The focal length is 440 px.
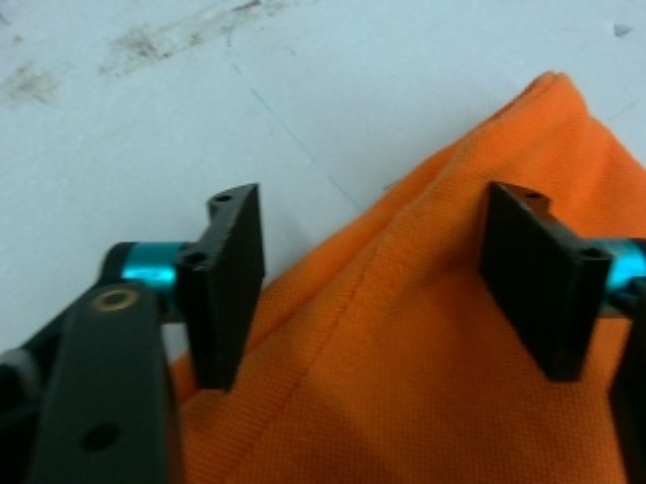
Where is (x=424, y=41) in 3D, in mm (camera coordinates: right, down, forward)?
(34, -67, 145)

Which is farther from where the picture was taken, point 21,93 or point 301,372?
point 21,93

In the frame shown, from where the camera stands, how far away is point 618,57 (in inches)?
5.48

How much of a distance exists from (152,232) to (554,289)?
9.7cm

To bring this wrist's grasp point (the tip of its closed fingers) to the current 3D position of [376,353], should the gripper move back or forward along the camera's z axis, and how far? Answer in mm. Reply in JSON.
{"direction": "back", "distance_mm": 31}

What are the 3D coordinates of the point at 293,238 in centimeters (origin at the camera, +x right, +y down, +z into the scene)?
(-0.8, -0.1, 11.6)

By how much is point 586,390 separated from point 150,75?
145mm

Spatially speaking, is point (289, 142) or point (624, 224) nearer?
point (624, 224)

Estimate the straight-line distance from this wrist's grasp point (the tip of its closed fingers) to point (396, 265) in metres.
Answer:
0.031

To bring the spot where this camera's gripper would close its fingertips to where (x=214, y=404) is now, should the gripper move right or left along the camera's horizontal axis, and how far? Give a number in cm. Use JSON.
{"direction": "left", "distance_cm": 3.1}

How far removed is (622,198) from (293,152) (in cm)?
8.3

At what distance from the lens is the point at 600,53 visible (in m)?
0.140

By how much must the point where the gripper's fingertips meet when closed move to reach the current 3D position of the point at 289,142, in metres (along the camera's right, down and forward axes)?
(-0.023, -0.036, 0.017)

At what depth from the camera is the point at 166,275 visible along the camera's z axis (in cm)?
6.7

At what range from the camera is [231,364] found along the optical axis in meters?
0.069

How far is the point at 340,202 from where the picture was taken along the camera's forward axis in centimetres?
12.0

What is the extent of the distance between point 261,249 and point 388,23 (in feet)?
0.341

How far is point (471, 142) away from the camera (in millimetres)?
86

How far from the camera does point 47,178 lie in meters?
0.126

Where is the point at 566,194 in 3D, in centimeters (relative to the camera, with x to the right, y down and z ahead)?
(5.1, -1.0, 9.0)

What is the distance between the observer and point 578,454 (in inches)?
2.76

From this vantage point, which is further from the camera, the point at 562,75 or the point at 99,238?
the point at 99,238

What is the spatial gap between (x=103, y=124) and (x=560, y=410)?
138 millimetres

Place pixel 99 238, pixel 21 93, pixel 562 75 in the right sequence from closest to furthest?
pixel 562 75
pixel 99 238
pixel 21 93

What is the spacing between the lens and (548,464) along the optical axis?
70mm

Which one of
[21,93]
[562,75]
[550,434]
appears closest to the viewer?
[550,434]
